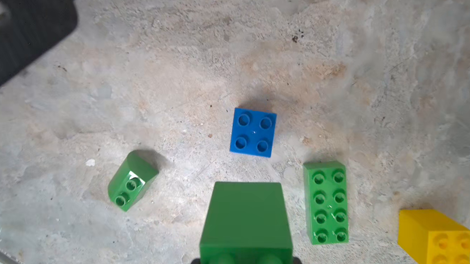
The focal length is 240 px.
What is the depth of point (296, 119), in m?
0.217
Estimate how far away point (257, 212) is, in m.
0.094
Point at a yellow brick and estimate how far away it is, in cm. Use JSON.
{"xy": [434, 238], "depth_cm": 18.4}
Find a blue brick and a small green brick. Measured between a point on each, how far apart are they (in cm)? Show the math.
Blue brick: at (253, 129), depth ≈ 18.2 cm
Small green brick: at (324, 175), depth ≈ 20.2 cm
Offset across the image ≈ 7.1 cm
Depth offset = 20.2 - 18.2 = 2.0 cm
Straight-line distance = sqrt(offset across the image^2 + depth offset^2) = sqrt(7.1^2 + 2.0^2) = 7.4 cm
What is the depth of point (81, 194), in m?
0.234
